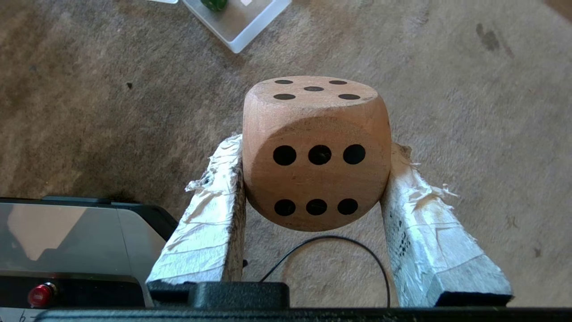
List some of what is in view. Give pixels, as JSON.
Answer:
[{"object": "wooden die", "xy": [317, 152]}]

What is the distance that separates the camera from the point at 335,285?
64.3cm

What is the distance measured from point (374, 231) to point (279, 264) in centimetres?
22.5

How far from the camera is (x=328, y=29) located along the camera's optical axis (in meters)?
0.68

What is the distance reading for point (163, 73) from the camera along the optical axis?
2.199 ft

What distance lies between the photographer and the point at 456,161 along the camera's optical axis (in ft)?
2.17

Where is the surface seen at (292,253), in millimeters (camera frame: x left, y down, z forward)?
(-13, 204, 647)

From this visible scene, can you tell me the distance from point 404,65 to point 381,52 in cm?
6.1

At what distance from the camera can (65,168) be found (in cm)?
65.7

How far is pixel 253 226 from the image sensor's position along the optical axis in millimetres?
646

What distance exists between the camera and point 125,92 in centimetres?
66.8

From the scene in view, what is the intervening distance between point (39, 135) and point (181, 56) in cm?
37.8

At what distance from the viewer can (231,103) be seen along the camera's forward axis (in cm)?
66.5

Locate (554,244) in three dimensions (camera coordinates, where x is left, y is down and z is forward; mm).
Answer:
(-612, 187, 652)

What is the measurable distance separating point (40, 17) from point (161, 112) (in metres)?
0.37
